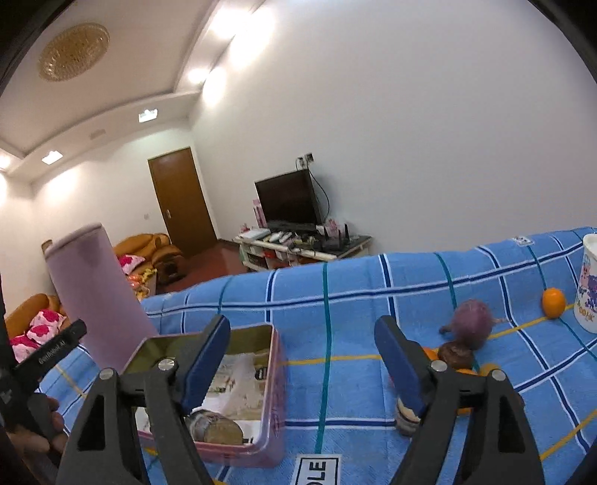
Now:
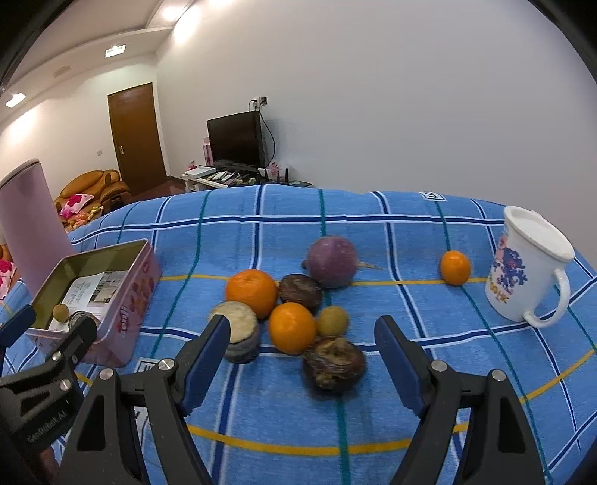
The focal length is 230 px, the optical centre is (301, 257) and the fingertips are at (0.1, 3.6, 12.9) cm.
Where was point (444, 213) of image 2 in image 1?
[536, 255]
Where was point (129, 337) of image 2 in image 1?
[280, 436]
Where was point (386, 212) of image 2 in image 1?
[497, 266]
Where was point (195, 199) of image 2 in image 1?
[309, 275]
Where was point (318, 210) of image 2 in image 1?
[443, 276]
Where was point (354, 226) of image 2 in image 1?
[477, 286]
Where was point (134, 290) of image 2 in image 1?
[276, 384]
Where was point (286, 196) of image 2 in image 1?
[412, 266]
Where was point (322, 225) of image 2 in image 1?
[451, 290]
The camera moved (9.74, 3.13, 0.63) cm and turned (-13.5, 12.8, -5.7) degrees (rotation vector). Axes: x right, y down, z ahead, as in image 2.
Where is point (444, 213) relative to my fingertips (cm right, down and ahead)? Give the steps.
Same point in image 1: (536, 255)
Lens distortion: too large to triangulate
Estimated depth ≈ 25.1 cm
Right of the camera ≈ 18.4 cm
Down from the camera ≈ -5.6 cm
Offset = (right, down, depth) - fingertips = (18.4, -5.6, 25.1) - (0.1, 3.6, 12.9) = (18.3, -9.2, 12.2) cm
Between the fingers? no
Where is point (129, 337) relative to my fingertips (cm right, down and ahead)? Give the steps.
Same point in image 1: (280, 436)
Lens distortion: too large to triangulate
Estimated depth ≈ 16.3 cm
Right of the camera ≈ -16.3 cm
Down from the camera ≈ 7.7 cm
Offset = (right, down, depth) - fingertips = (-16.3, 7.7, 16.3) - (0.1, 3.6, 12.9) = (-16.4, 4.1, 3.4) cm
Between the fingers? no
